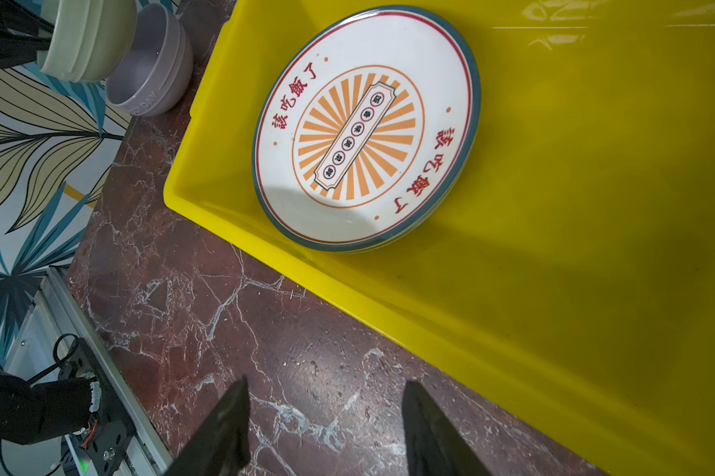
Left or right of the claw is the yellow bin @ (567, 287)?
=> Right for the yellow bin @ (567, 287).
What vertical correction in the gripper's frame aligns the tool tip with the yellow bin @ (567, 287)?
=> It's 0.029 m down in the gripper's frame.
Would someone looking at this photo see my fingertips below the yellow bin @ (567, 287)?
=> Yes.
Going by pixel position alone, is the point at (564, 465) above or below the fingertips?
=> In the photo, the point at (564, 465) is below the fingertips.
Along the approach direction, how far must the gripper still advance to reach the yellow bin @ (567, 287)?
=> Approximately 0.087 m.
